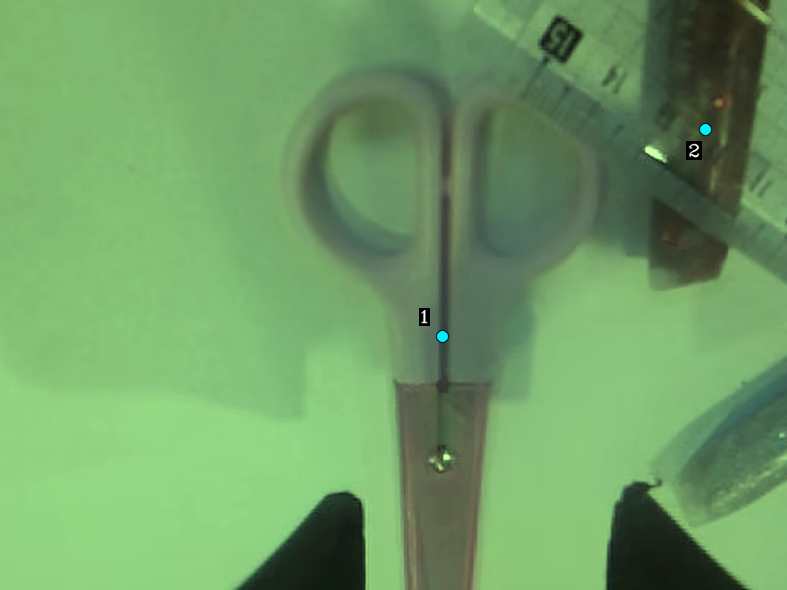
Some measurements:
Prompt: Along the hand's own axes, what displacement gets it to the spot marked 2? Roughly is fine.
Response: 3 centimetres right, then 6 centimetres up, then 2 centimetres forward

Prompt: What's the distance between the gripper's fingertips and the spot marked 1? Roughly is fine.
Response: 4 centimetres

